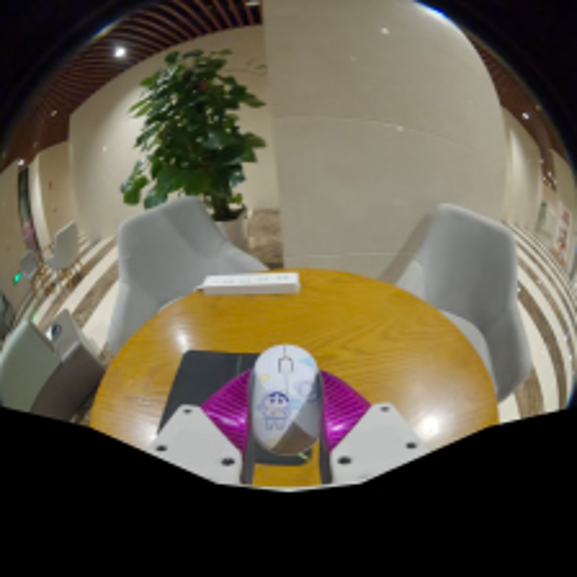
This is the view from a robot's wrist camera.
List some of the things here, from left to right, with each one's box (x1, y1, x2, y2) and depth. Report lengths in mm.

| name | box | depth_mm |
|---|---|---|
| gray chair | [108, 198, 268, 353] | 981 |
| black mouse pad | [160, 350, 312, 466] | 366 |
| white power strip | [198, 273, 301, 296] | 549 |

